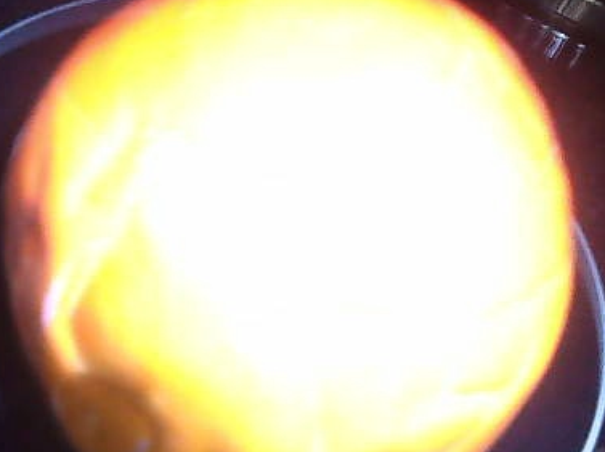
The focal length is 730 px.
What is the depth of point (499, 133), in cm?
8.1
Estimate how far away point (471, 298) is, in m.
0.076
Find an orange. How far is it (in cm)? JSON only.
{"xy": [288, 201], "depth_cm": 7.3}
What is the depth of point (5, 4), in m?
0.184
